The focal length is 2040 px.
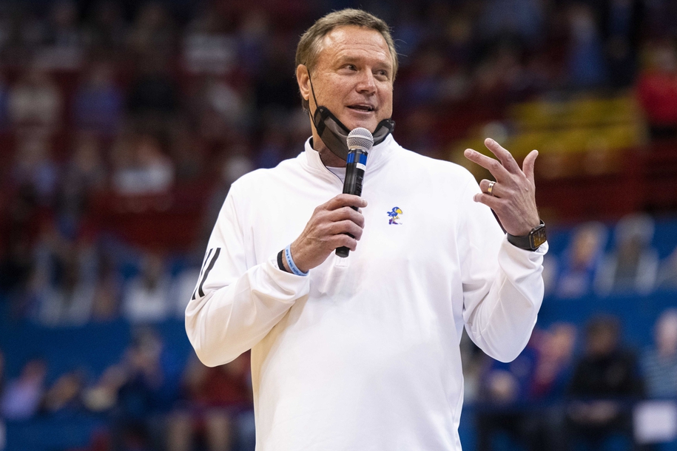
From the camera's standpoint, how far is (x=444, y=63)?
100ft

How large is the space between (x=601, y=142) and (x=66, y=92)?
10.2m

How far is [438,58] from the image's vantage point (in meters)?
30.2

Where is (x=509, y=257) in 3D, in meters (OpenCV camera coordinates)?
(0.43, 0.08, 5.17)

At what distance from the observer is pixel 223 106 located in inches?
1198

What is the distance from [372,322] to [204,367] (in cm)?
1153

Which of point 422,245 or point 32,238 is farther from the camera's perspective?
point 32,238

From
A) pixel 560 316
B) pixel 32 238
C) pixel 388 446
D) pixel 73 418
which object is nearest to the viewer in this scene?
pixel 388 446

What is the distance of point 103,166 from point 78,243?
3547 millimetres

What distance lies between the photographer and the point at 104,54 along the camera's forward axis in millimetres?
32189

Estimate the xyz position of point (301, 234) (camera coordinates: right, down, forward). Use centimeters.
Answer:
(-9, 2, 511)

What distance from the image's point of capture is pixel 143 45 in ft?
107

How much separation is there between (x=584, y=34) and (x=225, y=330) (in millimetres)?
23501

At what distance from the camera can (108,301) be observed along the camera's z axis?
911 inches

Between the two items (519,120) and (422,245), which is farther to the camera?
(519,120)

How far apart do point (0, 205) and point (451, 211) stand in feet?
67.1

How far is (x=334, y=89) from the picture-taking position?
5.70 metres

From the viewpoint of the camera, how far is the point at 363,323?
17.1ft

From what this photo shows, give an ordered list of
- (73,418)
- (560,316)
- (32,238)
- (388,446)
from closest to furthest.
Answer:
1. (388,446)
2. (73,418)
3. (560,316)
4. (32,238)

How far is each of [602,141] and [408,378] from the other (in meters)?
19.3

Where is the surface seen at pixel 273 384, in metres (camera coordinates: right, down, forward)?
(-0.17, 0.41, 5.32)

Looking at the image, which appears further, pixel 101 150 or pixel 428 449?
pixel 101 150

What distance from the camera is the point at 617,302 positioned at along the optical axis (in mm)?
17803
